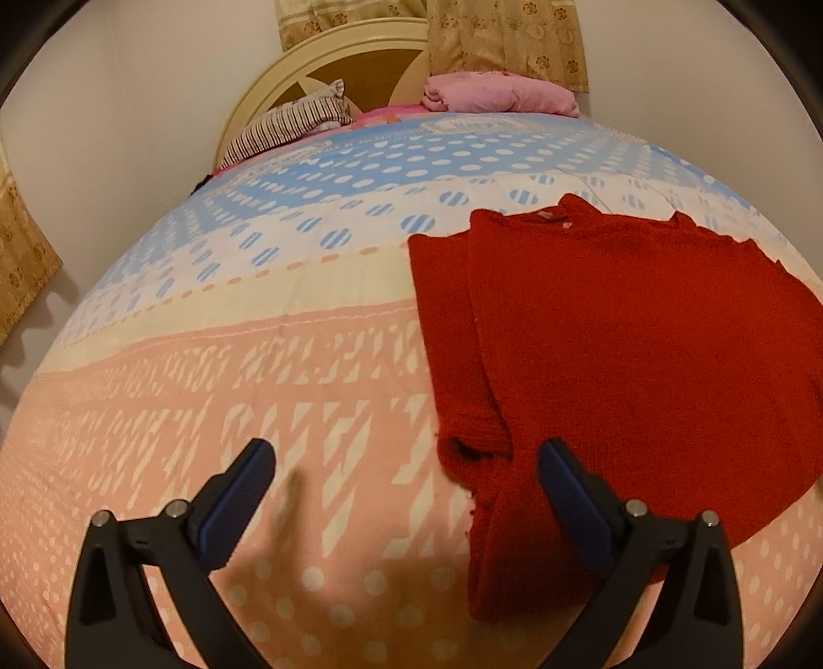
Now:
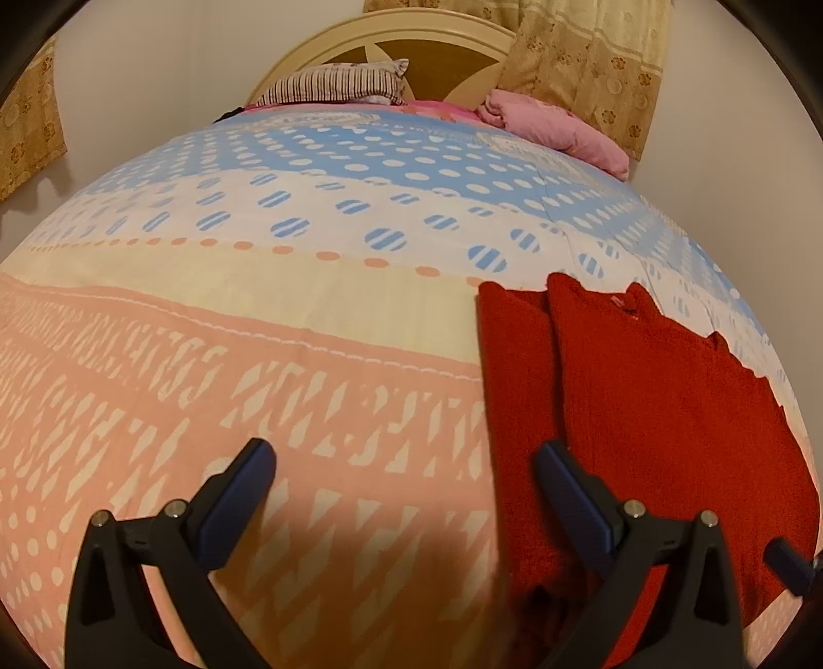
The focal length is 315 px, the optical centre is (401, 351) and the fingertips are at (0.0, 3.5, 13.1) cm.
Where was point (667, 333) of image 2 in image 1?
[609, 228]
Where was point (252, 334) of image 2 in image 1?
[248, 331]
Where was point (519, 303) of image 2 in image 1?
[443, 245]
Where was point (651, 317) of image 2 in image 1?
[587, 218]
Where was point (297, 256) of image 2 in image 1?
[272, 274]
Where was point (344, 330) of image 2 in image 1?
[309, 307]
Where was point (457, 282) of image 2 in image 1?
[392, 250]
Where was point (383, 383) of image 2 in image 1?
[339, 331]
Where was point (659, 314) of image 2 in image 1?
[598, 214]
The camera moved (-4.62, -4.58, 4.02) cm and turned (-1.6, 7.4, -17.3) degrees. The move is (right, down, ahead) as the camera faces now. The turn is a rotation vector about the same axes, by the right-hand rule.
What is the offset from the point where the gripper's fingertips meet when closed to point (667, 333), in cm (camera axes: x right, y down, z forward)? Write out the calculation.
Match in image 1: (609, 228)
Lens distortion: too large to triangulate
Estimated depth ≈ 17.9 cm
Right of the camera ≈ 20.7 cm
Down from the camera ≈ -1.4 cm
Offset = (right, down, depth) - fingertips = (20.7, -1.4, 17.9) - (0.0, 3.5, 13.1) = (20.7, -4.9, 4.8) cm
Is that point where the fingertips would close? no
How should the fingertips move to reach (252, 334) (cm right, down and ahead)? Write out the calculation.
Match in image 1: (248, 331)
Lens distortion: too large to triangulate
Estimated depth ≈ 14.5 cm
Right of the camera ≈ -7.4 cm
Down from the camera ≈ -0.8 cm
Offset = (right, down, depth) - fingertips = (-7.4, -0.8, 14.5) - (0.0, 3.5, 13.1) = (-7.4, -4.3, 1.4) cm
Is that point where the fingertips would close? no
